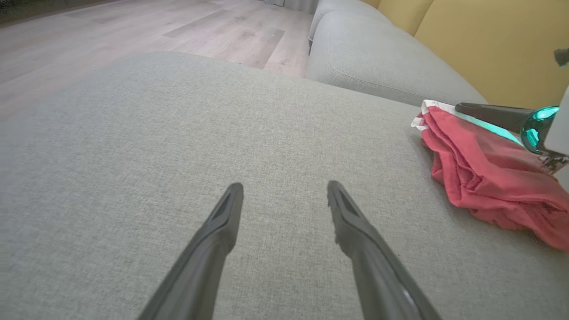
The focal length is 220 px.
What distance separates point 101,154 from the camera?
0.634ft

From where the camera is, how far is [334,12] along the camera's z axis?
51.69 inches

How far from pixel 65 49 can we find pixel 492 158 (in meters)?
1.770

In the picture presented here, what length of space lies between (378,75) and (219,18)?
2.018 m

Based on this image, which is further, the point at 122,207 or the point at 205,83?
the point at 205,83

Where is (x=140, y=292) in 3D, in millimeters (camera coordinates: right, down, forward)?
(-91, 78, 133)

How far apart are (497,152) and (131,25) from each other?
2087 millimetres

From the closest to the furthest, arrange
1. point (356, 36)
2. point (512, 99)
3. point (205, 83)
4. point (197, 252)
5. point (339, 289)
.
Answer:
point (197, 252), point (339, 289), point (205, 83), point (512, 99), point (356, 36)

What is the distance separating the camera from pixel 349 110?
32.5 centimetres

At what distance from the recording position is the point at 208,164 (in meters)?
0.204

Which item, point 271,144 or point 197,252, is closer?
point 197,252

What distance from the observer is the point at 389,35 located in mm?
968

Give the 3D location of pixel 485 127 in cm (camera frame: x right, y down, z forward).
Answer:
(25.3, -5.4, 26.3)

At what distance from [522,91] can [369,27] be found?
0.679 metres

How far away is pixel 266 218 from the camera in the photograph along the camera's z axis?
0.580ft

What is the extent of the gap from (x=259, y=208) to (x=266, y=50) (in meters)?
1.698

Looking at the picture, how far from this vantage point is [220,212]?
0.284 feet

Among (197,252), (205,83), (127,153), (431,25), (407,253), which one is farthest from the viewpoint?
(431,25)

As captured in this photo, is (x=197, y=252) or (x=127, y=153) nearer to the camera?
(x=197, y=252)

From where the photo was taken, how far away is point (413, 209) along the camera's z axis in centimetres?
20.7

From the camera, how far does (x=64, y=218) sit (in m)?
0.152

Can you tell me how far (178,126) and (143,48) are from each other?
142.1 cm

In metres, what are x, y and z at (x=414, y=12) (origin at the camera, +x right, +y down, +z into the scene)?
(0.873, -1.059, 1.403)
